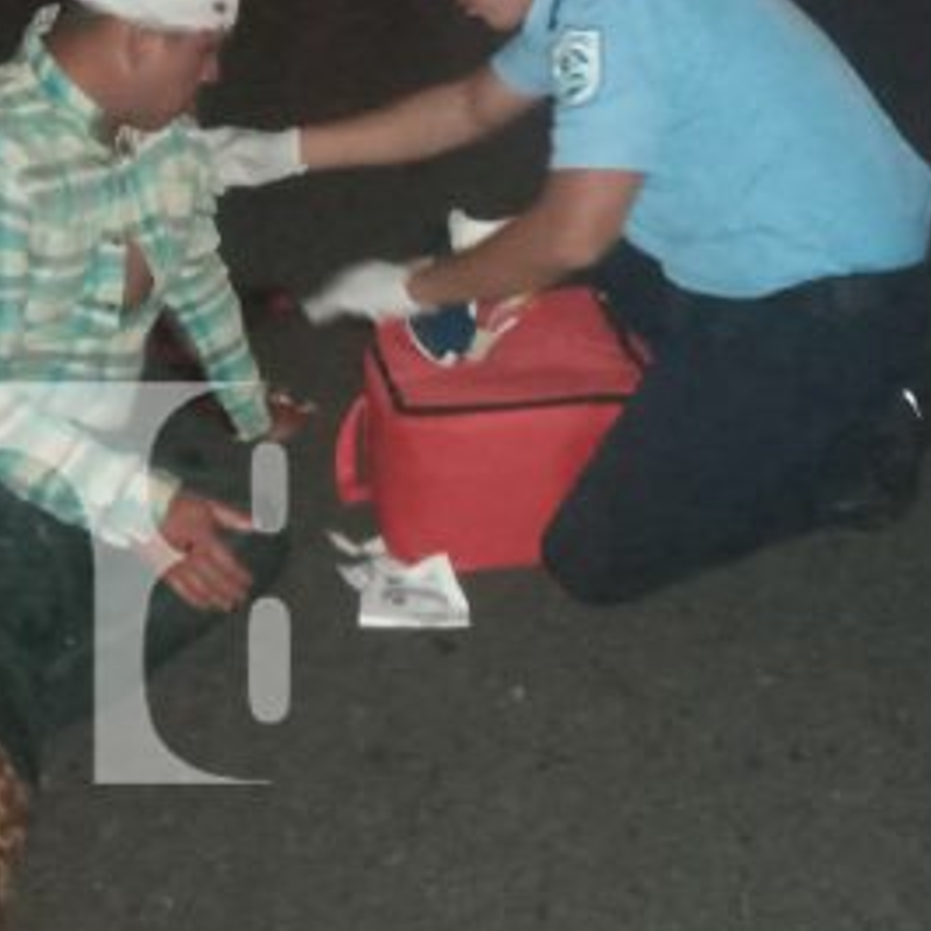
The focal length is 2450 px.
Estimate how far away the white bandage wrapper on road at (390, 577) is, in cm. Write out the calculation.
Edge pixels: (327, 534), (471, 625)
Physical size ~ 28.4 cm
Apparent size = sqrt((471 - 327)**2 + (625 - 534)**2) = 170 px
Depth = focal length * physical size / apparent size = 2450 * 28.4 / 170 = 409.3 cm
